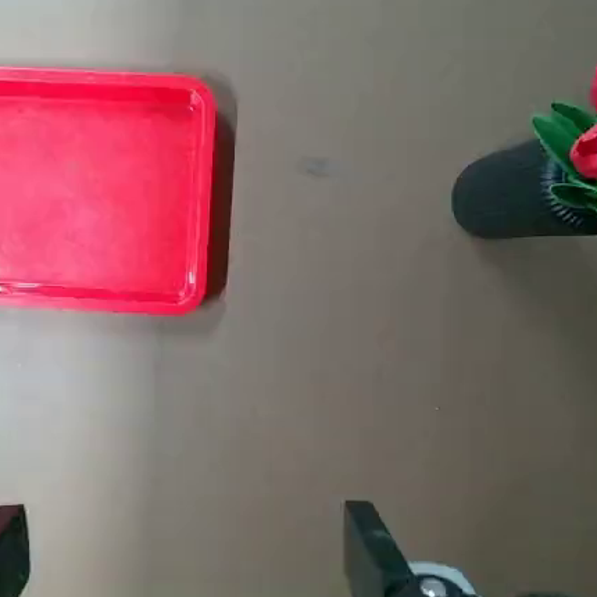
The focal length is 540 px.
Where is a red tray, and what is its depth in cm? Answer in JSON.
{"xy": [70, 189], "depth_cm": 63.1}
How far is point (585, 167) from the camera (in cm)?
32.3
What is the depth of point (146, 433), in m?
0.667
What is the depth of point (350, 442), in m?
0.660
